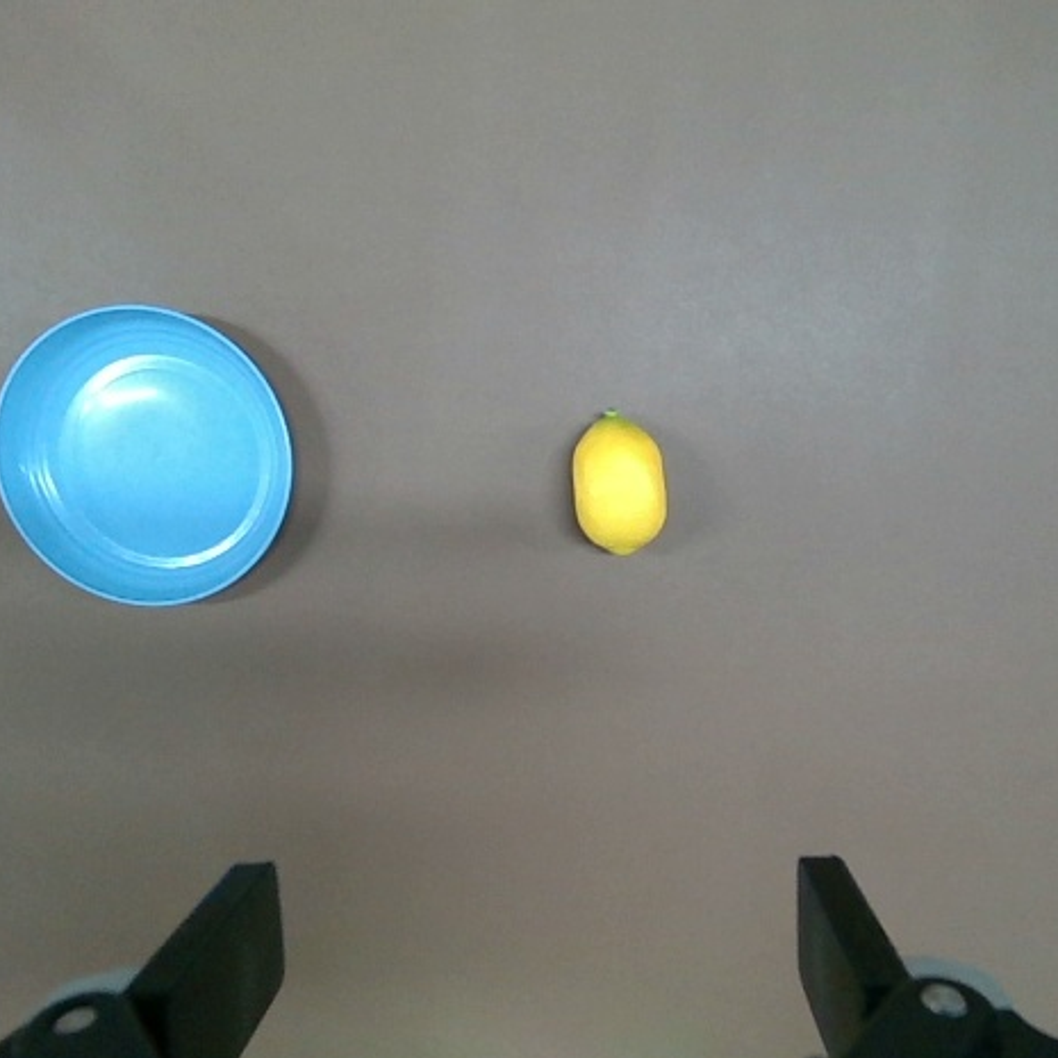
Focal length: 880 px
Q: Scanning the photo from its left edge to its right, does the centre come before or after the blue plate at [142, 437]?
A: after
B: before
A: A: after
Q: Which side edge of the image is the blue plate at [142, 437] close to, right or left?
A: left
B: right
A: A: left
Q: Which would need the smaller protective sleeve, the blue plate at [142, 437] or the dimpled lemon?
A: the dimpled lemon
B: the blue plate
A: A: the dimpled lemon
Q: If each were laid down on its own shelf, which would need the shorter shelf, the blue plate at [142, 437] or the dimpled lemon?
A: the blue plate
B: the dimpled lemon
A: B: the dimpled lemon
